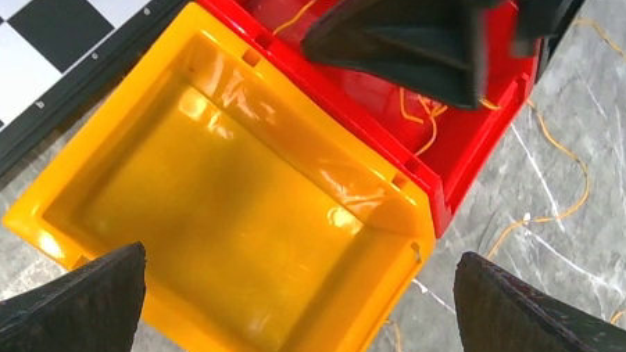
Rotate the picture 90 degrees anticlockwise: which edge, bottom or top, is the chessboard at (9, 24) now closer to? Bottom.
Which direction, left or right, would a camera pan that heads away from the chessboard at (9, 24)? Right.
